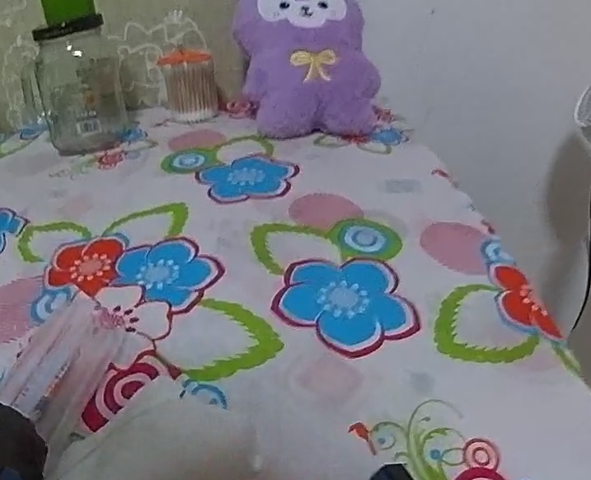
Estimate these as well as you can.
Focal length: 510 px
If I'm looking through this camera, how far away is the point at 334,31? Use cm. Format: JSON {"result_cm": 48.1}
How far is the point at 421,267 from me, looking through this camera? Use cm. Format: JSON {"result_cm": 30.9}
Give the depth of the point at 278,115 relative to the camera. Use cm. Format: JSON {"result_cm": 47.8}
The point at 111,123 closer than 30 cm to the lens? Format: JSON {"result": false}
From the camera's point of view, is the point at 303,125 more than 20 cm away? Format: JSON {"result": true}
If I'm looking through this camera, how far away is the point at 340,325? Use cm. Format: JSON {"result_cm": 26.3}
